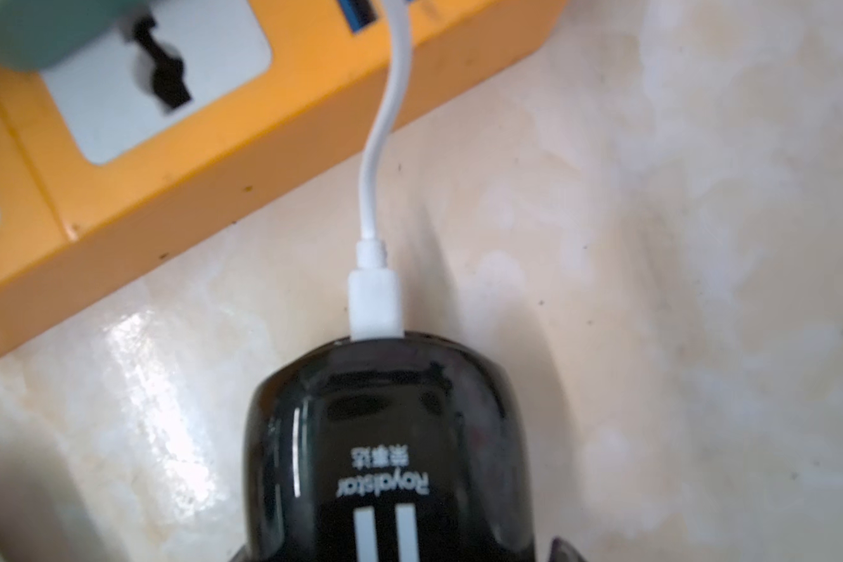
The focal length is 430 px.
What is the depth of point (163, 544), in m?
0.106
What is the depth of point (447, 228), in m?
0.101
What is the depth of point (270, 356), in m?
0.103
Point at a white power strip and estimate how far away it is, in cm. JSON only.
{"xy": [209, 30], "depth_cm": 6.8}
